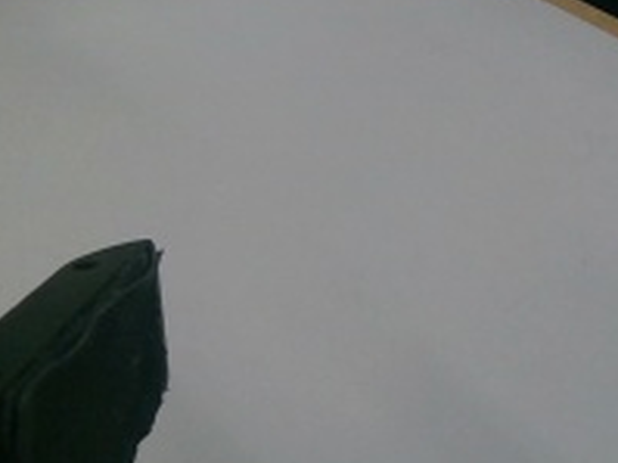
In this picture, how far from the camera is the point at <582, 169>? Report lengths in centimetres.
29.3 cm

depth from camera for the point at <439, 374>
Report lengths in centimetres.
19.5 cm

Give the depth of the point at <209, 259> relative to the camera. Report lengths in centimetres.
21.8 cm

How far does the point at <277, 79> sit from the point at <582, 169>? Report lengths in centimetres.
14.3 cm

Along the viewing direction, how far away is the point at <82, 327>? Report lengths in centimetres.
7.7 cm

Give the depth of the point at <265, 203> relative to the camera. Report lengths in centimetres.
24.3 cm

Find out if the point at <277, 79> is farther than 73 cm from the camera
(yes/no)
no

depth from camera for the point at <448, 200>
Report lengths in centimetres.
26.0 cm

